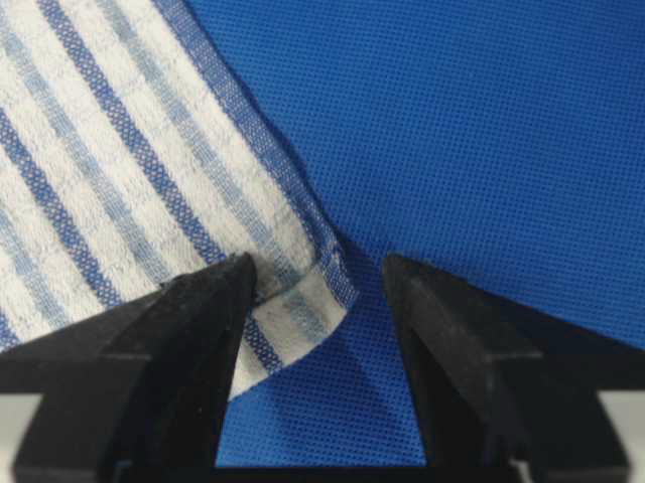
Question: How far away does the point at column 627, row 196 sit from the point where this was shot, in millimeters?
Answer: 159 mm.

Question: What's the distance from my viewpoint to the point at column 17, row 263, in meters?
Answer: 0.16 m.

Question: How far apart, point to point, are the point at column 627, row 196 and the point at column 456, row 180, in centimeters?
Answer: 4 cm.

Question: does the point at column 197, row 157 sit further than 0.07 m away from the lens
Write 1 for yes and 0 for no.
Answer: 1

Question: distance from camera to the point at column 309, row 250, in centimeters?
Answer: 16 cm.

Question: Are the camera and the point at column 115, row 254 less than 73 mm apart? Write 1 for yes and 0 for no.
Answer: 0

